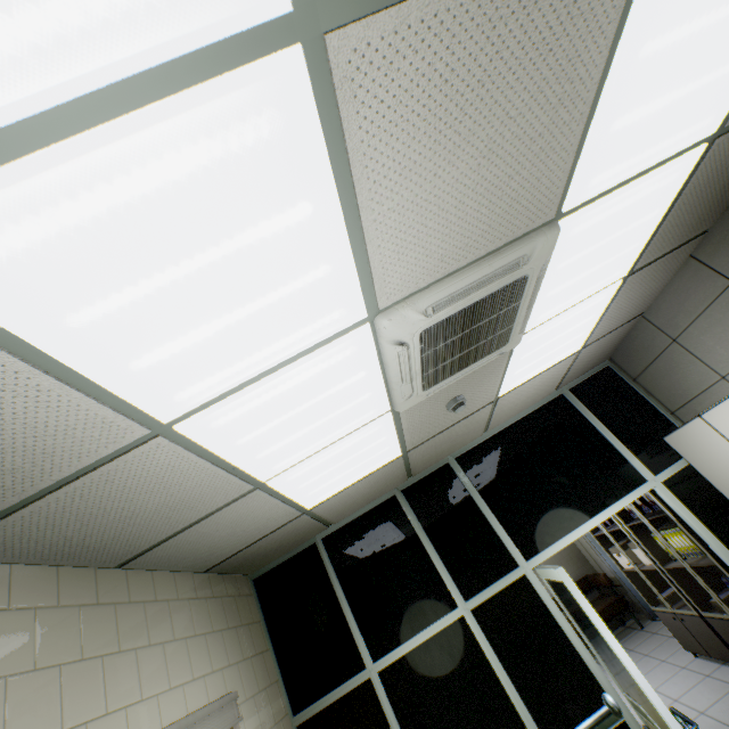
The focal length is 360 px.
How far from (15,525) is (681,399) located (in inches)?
207

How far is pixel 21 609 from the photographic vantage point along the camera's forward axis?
5.36 feet

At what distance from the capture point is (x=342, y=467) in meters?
2.80

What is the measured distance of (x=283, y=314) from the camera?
52.9 inches

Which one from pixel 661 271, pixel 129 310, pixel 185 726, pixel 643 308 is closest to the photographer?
pixel 129 310

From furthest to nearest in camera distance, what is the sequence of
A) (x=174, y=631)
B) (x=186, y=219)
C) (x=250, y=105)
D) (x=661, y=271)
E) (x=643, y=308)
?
1. (x=643, y=308)
2. (x=661, y=271)
3. (x=174, y=631)
4. (x=186, y=219)
5. (x=250, y=105)

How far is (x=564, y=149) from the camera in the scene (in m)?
1.41

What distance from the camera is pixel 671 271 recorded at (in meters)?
3.12

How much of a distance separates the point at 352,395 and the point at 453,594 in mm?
2643

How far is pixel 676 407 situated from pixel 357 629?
3.99 metres

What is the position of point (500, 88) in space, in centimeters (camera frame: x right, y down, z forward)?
(41, -82, 109)

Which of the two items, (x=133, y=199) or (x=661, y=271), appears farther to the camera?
(x=661, y=271)

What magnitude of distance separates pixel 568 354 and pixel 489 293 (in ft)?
7.15

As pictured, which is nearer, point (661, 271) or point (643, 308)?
point (661, 271)

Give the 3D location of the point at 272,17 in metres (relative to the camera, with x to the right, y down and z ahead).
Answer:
(-0.18, -0.70, 0.73)

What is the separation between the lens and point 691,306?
10.5 ft

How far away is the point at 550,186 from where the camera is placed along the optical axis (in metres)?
1.53

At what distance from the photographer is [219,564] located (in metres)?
3.11

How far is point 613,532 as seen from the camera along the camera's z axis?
225 inches

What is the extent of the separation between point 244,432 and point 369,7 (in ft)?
5.29

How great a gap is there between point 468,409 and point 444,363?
1261mm

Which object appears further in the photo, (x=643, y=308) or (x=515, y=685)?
(x=643, y=308)

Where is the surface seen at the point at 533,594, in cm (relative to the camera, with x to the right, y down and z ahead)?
(158, 215, 341)
